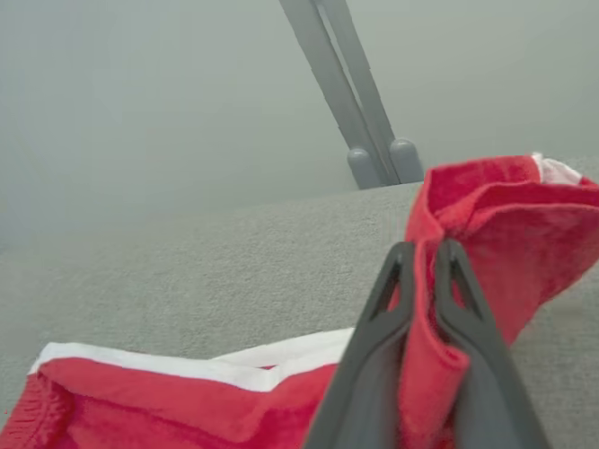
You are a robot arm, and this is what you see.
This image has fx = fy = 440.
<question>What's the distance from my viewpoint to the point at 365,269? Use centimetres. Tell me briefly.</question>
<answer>The point at 365,269 has a depth from the camera of 28 cm.</answer>
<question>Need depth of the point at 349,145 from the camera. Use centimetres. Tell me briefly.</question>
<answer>Measured from the camera, the point at 349,145 is 69 cm away.</answer>
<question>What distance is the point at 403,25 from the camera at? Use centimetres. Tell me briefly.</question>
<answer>Along the camera's viewing axis, the point at 403,25 is 53 cm out.</answer>
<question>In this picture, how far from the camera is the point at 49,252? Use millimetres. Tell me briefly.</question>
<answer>The distance from the camera to the point at 49,252 is 528 mm.</answer>
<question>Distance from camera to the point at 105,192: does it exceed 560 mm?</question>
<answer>Yes</answer>
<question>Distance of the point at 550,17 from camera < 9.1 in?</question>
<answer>No</answer>
